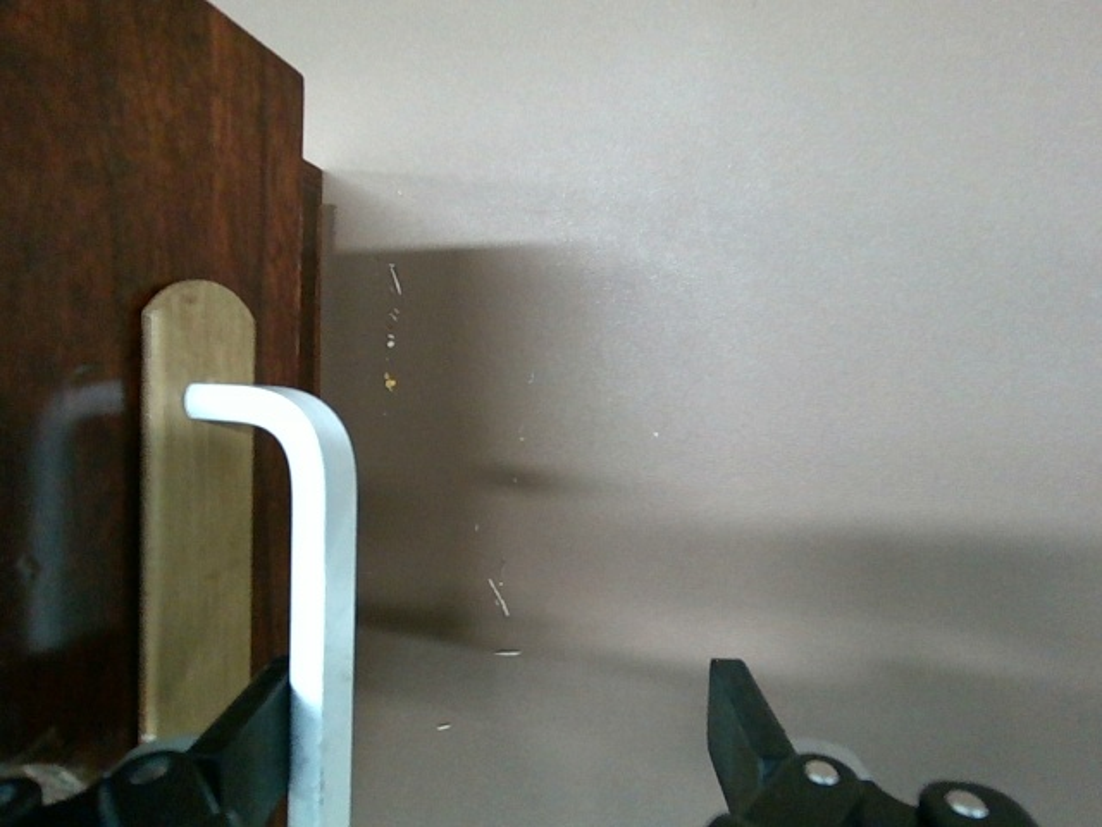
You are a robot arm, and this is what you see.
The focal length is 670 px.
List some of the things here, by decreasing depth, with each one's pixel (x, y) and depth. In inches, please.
dark brown wooden door: [147, 147], 5.8 in
silver metal handle: [317, 448], 5.3 in

